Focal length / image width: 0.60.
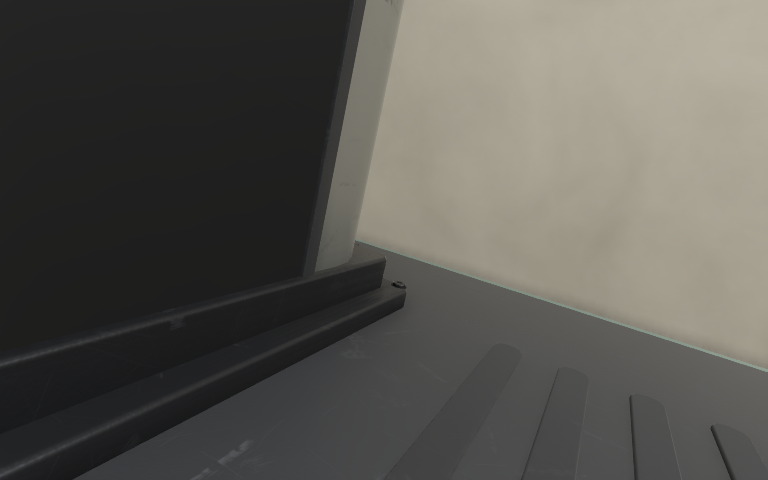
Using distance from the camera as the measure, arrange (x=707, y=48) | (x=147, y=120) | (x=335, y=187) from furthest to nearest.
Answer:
(x=707, y=48) → (x=335, y=187) → (x=147, y=120)

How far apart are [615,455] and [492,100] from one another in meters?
1.271

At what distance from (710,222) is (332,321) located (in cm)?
122.4

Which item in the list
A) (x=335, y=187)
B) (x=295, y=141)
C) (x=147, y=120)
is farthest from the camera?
(x=335, y=187)

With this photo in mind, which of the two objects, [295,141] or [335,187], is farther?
[335,187]

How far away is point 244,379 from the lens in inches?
4.15

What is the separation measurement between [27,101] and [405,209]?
4.486 feet

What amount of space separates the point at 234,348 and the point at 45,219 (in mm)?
52

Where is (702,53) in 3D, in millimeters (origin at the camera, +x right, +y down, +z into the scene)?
(724, -424, 1068)

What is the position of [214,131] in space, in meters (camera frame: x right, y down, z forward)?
(-0.033, -0.021, 0.092)

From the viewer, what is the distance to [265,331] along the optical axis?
122 millimetres

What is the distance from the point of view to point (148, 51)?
76mm

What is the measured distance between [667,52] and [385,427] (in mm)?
1286

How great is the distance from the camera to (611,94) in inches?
45.48

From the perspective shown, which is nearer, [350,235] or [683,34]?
[350,235]

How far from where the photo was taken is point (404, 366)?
13.5 centimetres

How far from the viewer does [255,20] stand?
0.307 ft

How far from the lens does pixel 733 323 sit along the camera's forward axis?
108.3cm

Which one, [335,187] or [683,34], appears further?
[683,34]

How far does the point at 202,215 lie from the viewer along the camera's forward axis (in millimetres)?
95

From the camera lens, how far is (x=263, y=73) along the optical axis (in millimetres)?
100

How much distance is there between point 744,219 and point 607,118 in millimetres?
378

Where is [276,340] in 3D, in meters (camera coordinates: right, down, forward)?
(-0.027, 0.025, 0.118)
